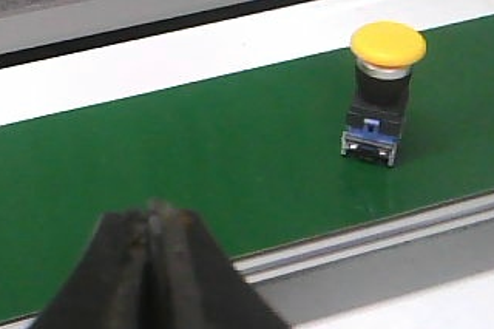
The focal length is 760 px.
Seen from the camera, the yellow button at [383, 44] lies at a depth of 40.1 centimetres.
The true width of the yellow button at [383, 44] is 3.7 centimetres.
